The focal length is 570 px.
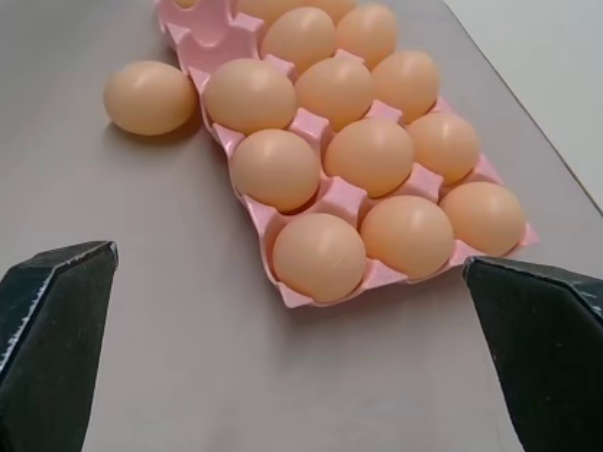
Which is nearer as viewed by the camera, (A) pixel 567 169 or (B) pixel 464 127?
(B) pixel 464 127

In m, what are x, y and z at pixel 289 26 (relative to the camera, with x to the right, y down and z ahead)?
(-0.007, -0.114, 0.326)

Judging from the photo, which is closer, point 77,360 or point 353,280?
point 77,360

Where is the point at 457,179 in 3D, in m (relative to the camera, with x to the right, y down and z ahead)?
(0.080, -0.024, 0.301)

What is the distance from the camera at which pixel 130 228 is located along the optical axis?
0.883ft

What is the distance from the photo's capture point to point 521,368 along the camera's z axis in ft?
0.288

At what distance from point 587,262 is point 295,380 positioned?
18.4 centimetres

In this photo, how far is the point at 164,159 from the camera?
0.303 meters

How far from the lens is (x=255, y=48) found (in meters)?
0.334

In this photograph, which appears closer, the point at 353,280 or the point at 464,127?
the point at 353,280

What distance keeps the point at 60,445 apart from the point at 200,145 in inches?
10.16

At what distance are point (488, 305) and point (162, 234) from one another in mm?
198

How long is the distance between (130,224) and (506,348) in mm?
212

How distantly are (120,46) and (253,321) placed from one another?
0.682 feet

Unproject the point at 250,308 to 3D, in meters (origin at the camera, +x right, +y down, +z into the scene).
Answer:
(-0.023, 0.037, 0.256)

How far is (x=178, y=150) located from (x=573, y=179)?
0.239 meters

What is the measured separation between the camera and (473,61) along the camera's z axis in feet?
1.379

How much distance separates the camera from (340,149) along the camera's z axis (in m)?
0.279

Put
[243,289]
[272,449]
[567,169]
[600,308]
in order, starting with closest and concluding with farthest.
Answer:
[600,308], [272,449], [243,289], [567,169]

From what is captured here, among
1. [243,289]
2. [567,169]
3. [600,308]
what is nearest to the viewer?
[600,308]

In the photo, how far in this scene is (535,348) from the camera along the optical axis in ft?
0.275

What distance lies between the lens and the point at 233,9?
0.359 meters

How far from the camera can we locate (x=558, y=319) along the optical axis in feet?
0.256
